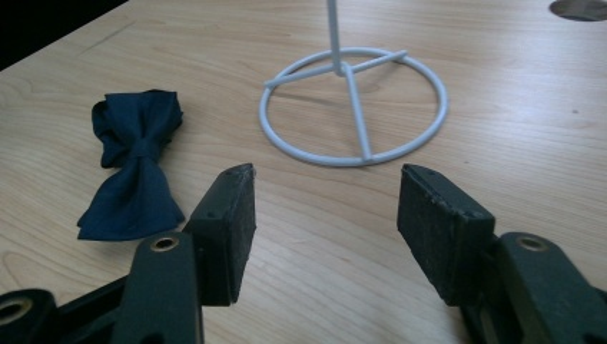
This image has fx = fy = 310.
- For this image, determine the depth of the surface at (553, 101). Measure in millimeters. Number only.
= 206
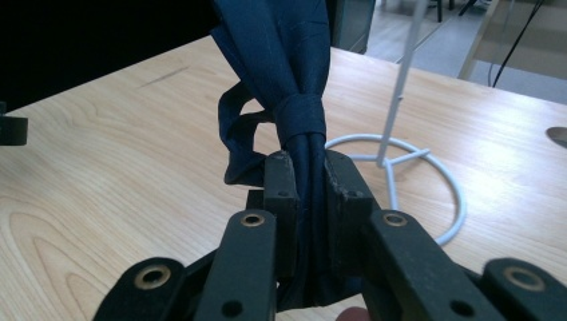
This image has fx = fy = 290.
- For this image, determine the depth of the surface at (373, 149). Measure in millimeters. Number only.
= 293
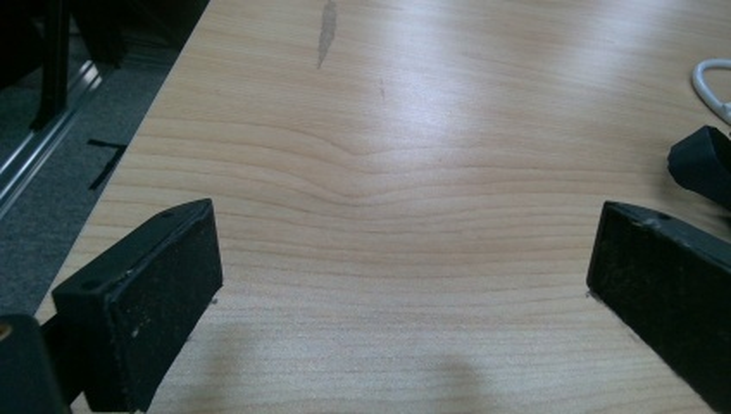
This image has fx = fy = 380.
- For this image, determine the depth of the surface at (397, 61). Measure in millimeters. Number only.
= 222
